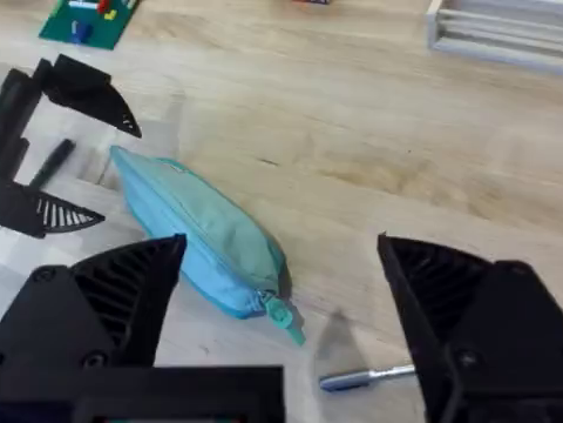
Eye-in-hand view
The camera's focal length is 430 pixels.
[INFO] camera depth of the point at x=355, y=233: 43 cm
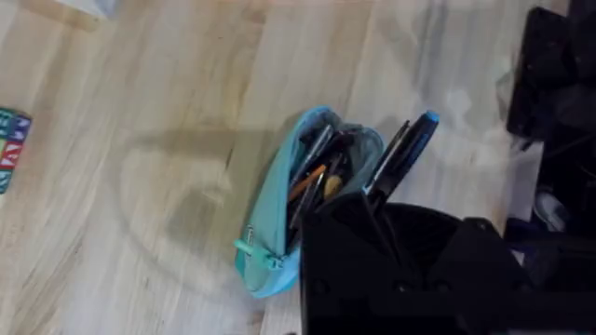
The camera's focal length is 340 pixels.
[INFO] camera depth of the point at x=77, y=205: 39 cm
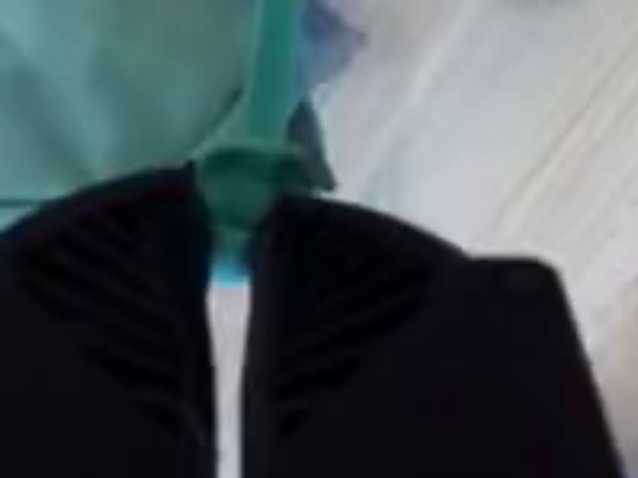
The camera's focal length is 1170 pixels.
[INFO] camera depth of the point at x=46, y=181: 22 cm
